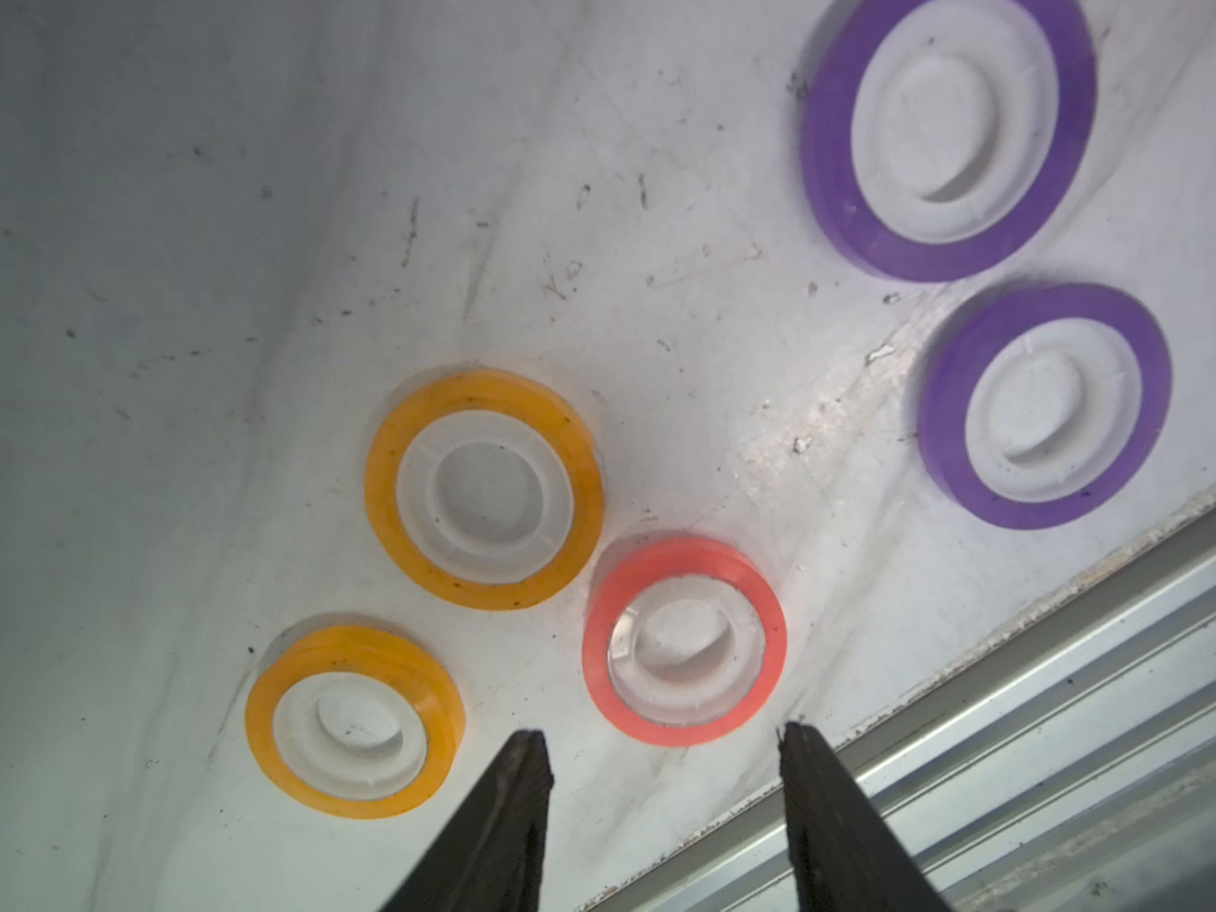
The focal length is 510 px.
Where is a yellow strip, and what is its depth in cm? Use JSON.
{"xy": [480, 391], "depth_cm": 11.0}
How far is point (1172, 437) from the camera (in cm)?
12.4
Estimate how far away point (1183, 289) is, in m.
0.11
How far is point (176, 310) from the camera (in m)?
0.11
